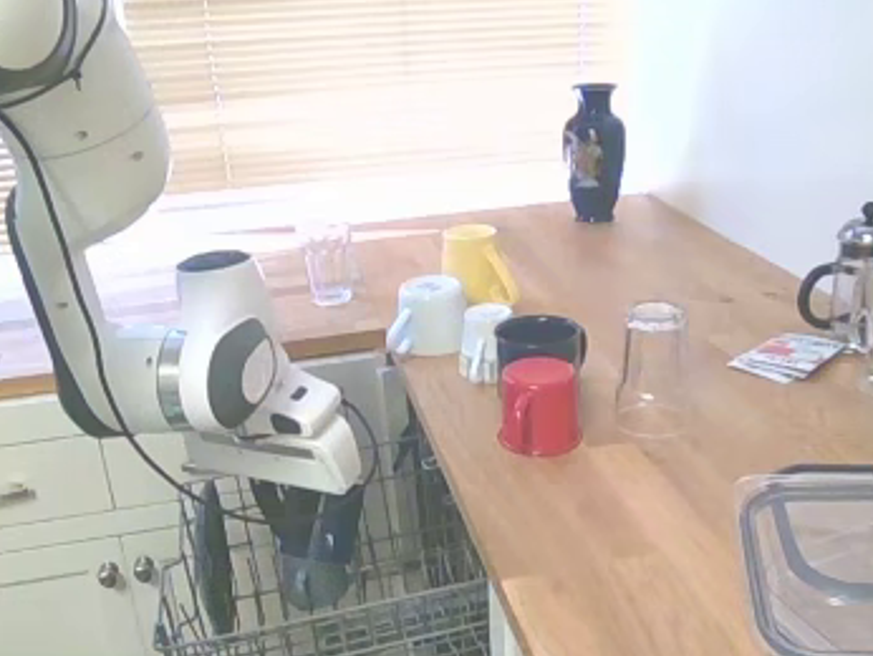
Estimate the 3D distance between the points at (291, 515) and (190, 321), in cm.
28.4
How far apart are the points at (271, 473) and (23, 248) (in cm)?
35.3
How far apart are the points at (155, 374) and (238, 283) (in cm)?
11.3
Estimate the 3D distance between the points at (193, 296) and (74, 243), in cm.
14.1
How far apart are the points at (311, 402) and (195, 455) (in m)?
0.176
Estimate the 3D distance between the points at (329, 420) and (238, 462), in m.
0.133
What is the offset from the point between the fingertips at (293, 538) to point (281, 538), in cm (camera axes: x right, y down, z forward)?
-1.2, -0.2, -0.9
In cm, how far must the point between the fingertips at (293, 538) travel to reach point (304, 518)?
3.4
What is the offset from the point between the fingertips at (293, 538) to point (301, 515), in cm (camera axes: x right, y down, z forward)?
1.2, -2.9, -2.6
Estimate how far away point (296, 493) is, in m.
1.043
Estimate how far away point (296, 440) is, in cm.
96.6
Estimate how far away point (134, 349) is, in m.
0.860
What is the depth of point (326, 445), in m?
0.963
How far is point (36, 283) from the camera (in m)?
0.807
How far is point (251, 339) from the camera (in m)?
0.882
